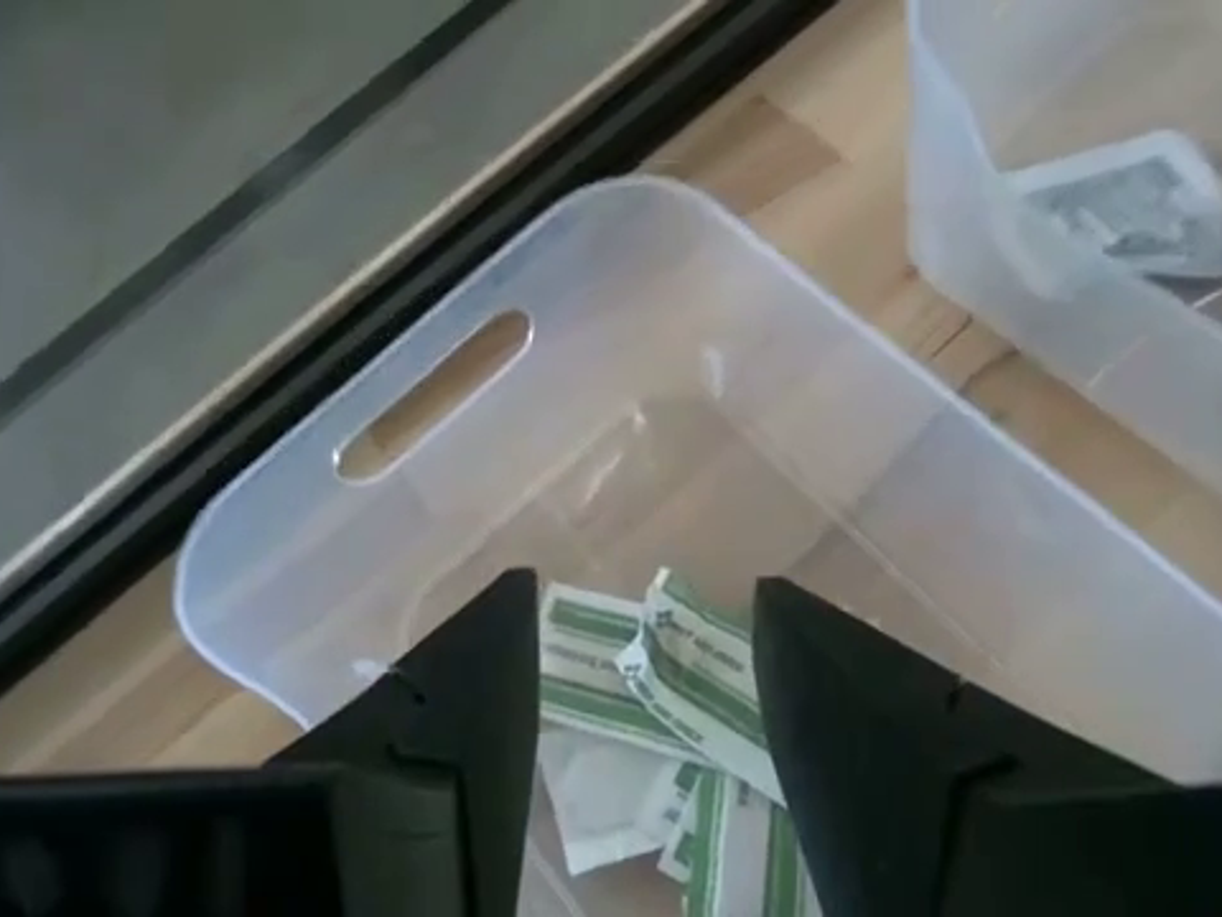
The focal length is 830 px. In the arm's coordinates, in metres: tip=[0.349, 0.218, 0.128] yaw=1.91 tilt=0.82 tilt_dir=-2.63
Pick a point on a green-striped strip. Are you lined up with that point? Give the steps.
Green-striped strip: pixel (599, 625)
Going straight down, the gripper lands at: (701, 726)
Gap right in the picture: about -0.025 m
Gap up in the picture: about 0.027 m
Picture right, in the arm's axes = (cos(yaw), sin(yaw)) = (cos(1.91), sin(1.91)) = (-0.333, 0.943)
Picture up, in the arm's axes = (-sin(yaw), cos(yaw)) = (-0.943, -0.333)
Move = gap right * picture right + gap up * picture up = -0.025 * (-0.333, 0.943) + 0.027 * (-0.943, -0.333) = (-0.017, -0.033) m
Target = tip + move = (0.349, 0.218) + (-0.017, -0.033) = (0.332, 0.185) m
Distance to move = sqrt((-0.017)^2 + (-0.033)^2) = 0.037 m
Lined up (within 0.02 m)? 0.037 >= 0.02, so no
